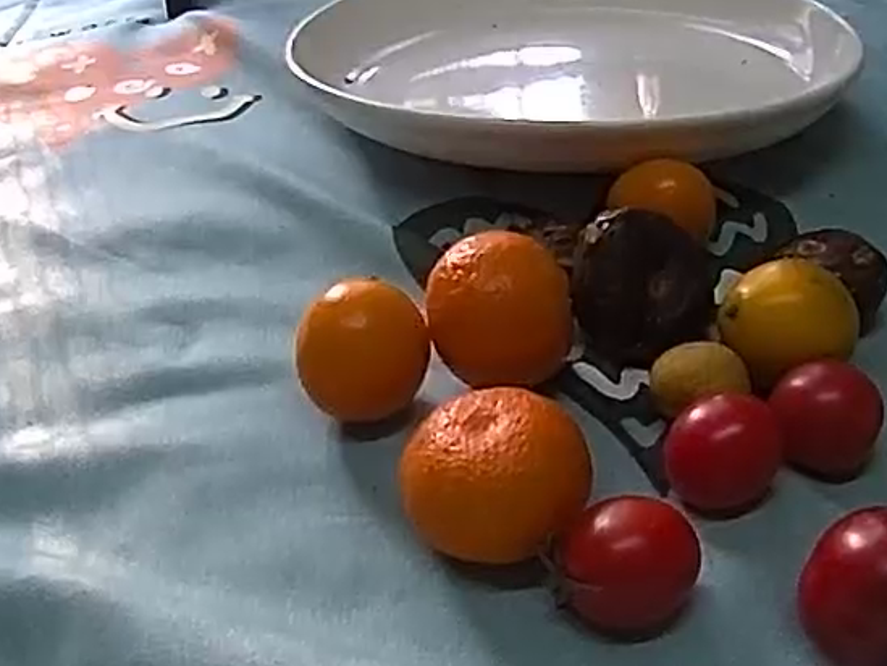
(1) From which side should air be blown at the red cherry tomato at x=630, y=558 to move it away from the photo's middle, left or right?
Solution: Left
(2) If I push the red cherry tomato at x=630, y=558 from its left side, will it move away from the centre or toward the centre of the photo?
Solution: Away from the centre
